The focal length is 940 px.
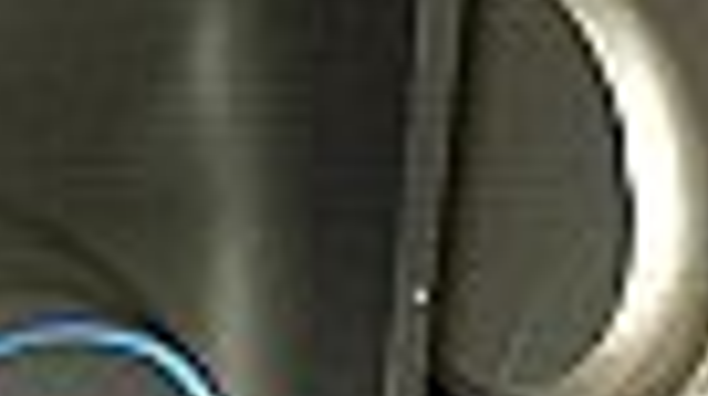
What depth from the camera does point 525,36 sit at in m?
0.19

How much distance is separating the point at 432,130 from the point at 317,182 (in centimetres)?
3.0

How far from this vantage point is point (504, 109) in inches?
7.74

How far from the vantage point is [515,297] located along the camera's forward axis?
0.20 m

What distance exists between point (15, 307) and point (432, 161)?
9.6 cm

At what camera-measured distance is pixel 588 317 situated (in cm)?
18.8

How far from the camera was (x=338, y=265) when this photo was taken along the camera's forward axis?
218 millimetres

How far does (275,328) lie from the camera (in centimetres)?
22.9

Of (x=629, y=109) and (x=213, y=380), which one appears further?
(x=213, y=380)

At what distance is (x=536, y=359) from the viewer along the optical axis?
0.665 feet

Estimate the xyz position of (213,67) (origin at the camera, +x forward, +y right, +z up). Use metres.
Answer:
(0.208, -0.032, 0.029)

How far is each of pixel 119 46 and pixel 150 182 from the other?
32mm

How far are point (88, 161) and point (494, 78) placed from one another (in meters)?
0.09

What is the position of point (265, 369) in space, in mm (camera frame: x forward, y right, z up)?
(233, -22, -42)

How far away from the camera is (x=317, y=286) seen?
22.3 cm

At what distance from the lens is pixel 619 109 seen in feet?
0.57

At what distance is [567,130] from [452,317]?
58 mm

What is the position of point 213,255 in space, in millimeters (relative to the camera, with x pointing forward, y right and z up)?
(222, -34, -14)

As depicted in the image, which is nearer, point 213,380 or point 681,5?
point 681,5

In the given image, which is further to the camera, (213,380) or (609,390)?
(213,380)
